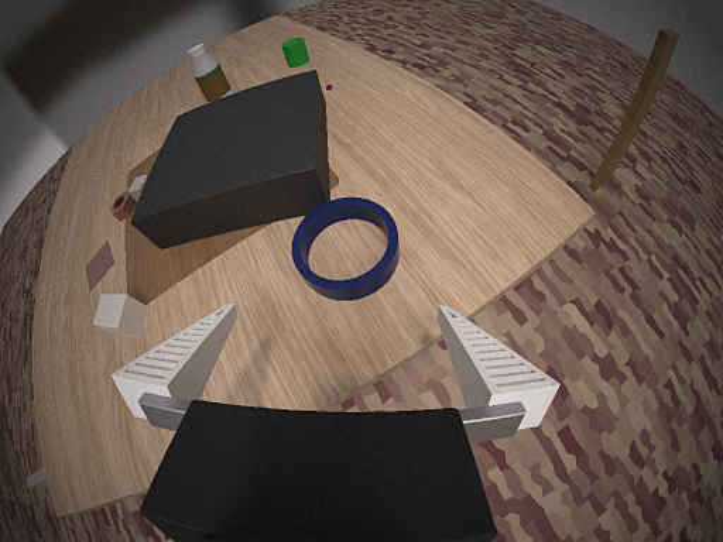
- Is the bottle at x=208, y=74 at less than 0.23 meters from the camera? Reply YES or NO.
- NO
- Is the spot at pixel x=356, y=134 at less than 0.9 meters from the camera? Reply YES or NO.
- YES
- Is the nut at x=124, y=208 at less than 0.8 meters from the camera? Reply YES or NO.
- YES
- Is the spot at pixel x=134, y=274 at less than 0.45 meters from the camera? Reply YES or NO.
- YES
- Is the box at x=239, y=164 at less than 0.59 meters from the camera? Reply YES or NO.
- YES
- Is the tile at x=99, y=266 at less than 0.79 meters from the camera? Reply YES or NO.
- YES
